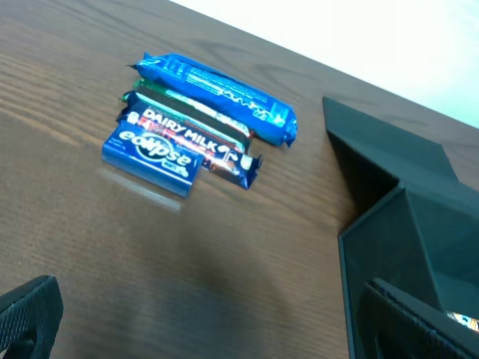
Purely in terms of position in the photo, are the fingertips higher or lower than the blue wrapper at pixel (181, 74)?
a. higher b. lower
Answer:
b.
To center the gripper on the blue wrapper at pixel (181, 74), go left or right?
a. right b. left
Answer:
b.
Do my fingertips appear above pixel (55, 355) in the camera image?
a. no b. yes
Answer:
b.
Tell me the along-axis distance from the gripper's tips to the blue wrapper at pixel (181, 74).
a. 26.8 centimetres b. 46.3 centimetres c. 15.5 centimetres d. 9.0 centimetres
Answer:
a.
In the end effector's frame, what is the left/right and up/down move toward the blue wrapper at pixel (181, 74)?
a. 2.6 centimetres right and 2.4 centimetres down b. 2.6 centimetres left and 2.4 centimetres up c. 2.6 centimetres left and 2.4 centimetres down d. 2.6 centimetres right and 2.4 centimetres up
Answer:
b.
